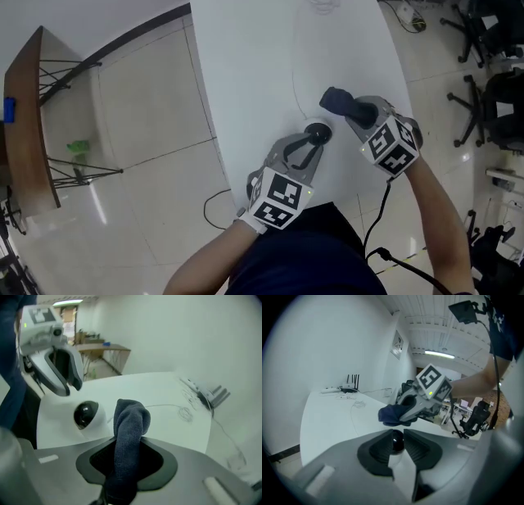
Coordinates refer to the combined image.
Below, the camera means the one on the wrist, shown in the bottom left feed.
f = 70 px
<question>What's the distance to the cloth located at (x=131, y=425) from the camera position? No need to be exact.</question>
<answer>94 millimetres</answer>
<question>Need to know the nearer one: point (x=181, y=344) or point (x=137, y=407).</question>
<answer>point (x=137, y=407)</answer>
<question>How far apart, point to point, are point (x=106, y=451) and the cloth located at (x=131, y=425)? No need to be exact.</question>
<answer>45 millimetres</answer>
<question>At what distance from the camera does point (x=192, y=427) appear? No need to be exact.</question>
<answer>280 millimetres</answer>
